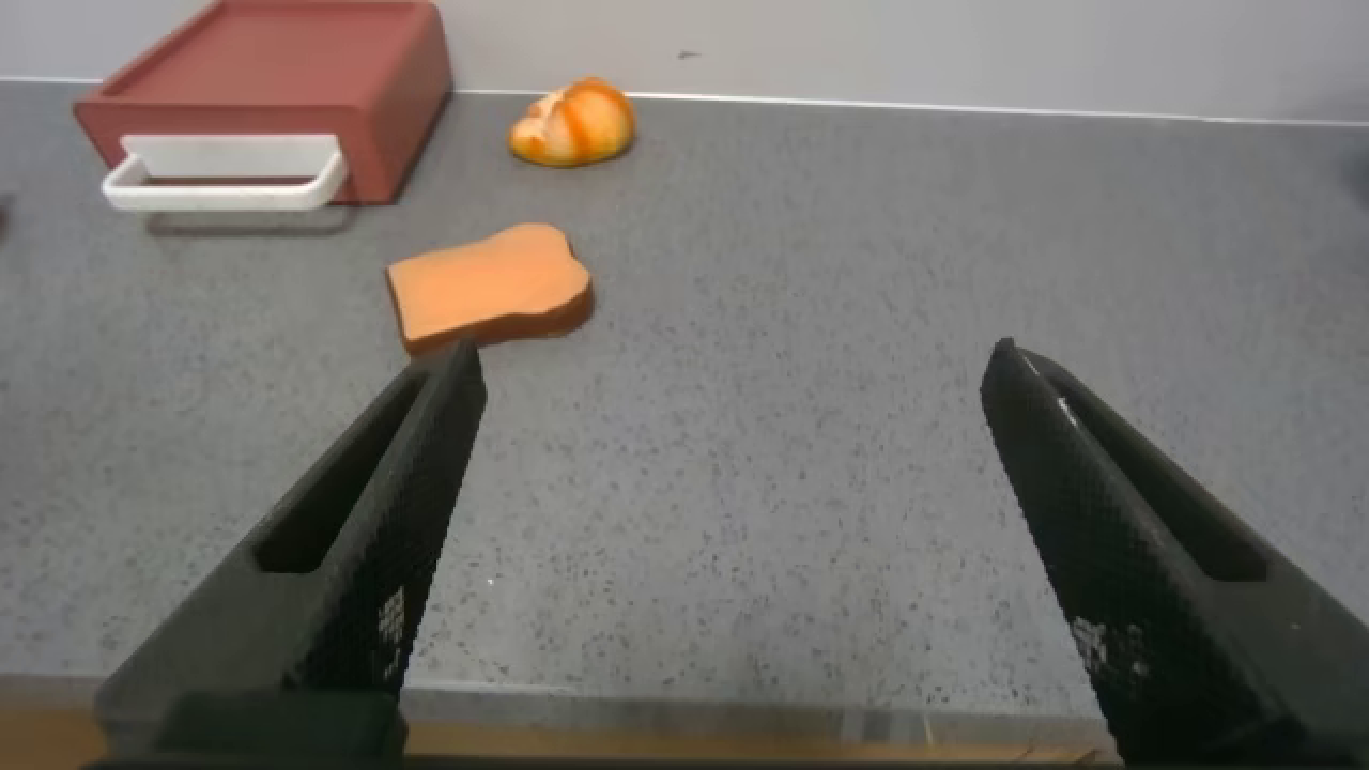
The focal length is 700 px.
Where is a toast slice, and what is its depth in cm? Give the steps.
Pixel: (490, 287)
Edge pixels: (393, 301), (586, 271)
Apparent size = sqrt((586 - 393)^2 + (301 - 271)^2) = 195 px
Actual size: about 11.7 cm
Depth = focal length * actual size / apparent size = 700 * 11.7 / 195 = 42.0 cm
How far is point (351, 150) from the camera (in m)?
0.489
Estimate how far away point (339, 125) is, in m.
0.474
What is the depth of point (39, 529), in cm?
32.9
